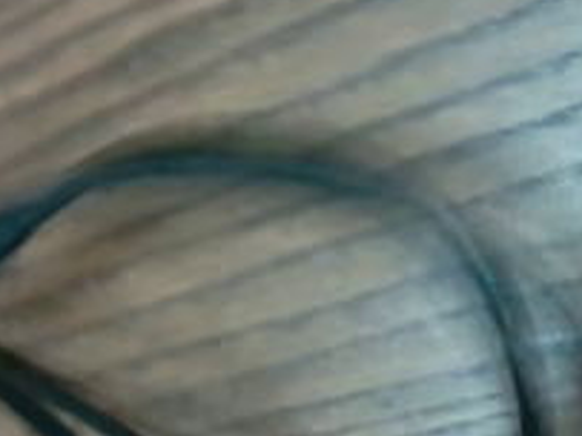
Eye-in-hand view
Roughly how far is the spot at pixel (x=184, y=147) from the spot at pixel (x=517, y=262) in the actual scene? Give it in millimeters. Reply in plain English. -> About 65mm.
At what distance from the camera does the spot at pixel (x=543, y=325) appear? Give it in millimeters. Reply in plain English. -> It's about 151mm away.
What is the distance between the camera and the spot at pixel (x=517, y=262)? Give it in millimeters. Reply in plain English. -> Roughly 154mm from the viewpoint.
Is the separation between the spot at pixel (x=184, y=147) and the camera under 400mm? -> yes
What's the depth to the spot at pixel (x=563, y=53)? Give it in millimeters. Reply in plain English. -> The depth is 151mm.
